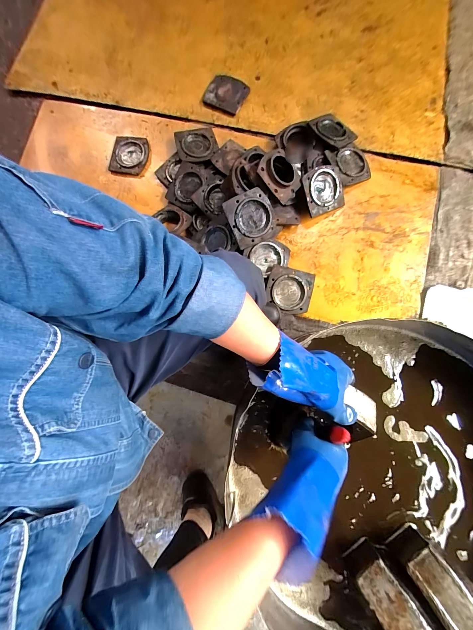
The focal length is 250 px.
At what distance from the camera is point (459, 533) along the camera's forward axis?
0.45 metres

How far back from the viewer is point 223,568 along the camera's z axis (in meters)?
0.24

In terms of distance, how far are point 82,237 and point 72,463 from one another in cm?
19.7

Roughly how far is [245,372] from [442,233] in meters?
0.91

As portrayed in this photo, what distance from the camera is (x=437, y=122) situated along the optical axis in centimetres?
104.4

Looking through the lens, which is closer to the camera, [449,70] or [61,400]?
[61,400]

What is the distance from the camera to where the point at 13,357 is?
175 mm

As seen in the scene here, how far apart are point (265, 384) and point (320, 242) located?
30.06 inches

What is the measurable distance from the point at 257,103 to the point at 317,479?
1.55 metres

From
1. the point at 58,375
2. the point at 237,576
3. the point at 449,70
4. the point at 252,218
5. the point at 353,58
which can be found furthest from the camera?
the point at 353,58

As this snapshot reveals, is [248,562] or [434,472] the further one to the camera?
[434,472]

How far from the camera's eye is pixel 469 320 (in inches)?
33.15

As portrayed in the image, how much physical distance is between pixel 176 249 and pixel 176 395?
65.0 cm

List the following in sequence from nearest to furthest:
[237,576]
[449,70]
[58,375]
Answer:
1. [58,375]
2. [237,576]
3. [449,70]

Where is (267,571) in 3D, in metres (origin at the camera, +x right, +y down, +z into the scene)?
(0.031, 0.259, 0.250)

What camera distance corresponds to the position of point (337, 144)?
1.02 meters

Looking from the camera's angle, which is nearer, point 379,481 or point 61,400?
point 61,400

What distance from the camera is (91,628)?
193 millimetres

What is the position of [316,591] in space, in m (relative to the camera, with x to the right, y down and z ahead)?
(0.146, 0.505, 0.451)

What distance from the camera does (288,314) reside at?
853mm

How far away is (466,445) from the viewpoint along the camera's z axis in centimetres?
48.9

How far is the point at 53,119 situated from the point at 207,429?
1.83 meters

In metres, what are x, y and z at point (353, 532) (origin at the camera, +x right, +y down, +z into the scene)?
(0.220, 0.410, 0.465)
